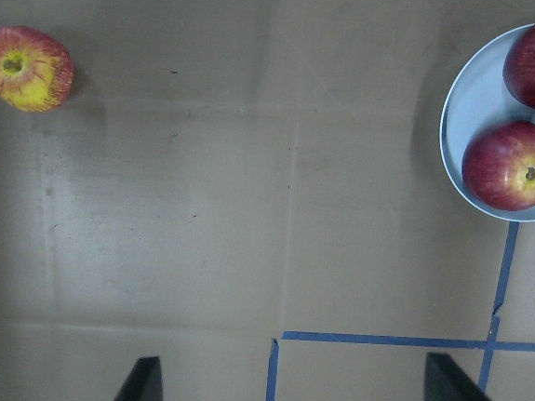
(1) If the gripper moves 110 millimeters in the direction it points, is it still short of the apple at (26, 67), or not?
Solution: yes
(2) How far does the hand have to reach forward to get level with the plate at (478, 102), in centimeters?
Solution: Roughly 26.4 centimeters ahead of the tips.
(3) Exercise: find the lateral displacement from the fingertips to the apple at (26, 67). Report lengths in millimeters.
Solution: Approximately 203 millimeters left.
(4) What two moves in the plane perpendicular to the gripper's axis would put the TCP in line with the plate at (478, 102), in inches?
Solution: Move 7.6 inches right and 5.3 inches up.
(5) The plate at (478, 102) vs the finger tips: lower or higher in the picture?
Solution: The plate at (478, 102) is higher in the picture.
